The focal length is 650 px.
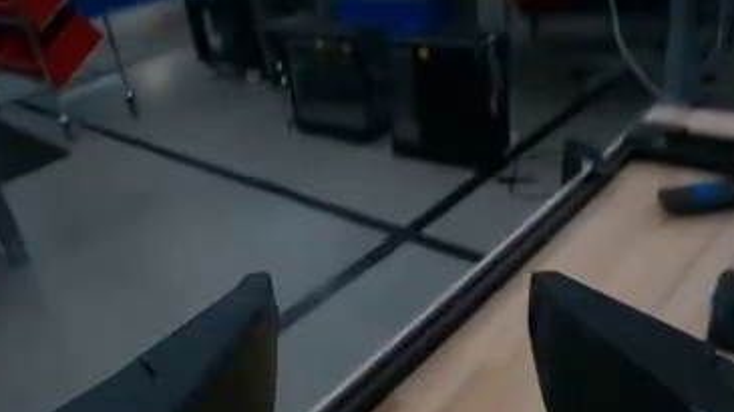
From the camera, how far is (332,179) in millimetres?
2824

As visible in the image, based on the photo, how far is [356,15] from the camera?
344.6cm

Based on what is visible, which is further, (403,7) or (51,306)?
(403,7)

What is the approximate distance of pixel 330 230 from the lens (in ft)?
8.064

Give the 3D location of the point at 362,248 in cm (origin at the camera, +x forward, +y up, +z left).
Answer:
(231.4, -14.8, 1.8)

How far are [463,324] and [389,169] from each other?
2.265 m

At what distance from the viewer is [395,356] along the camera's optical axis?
21.30 inches

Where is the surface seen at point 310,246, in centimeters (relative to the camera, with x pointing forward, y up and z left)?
(237.0, -14.5, 20.8)

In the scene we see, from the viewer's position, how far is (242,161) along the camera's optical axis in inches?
122.67

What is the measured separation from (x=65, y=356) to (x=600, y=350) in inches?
85.39

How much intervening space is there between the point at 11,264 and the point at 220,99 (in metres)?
1.763

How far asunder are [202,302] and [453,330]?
1.698 metres

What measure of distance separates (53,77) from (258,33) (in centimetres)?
125.3

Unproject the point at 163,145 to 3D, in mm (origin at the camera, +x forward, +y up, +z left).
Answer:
(3418, 322, 1087)

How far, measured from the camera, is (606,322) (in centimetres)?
8.5

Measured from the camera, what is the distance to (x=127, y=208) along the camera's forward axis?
2.820m

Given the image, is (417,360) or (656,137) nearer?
(417,360)

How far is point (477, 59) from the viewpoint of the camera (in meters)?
2.533

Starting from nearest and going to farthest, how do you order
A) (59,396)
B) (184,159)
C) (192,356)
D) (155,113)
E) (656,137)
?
(192,356), (656,137), (59,396), (184,159), (155,113)

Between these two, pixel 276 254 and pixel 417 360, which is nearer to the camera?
pixel 417 360

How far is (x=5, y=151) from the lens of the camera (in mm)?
3589

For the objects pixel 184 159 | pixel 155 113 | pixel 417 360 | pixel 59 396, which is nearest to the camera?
pixel 417 360

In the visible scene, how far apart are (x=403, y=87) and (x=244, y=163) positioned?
85.5 cm
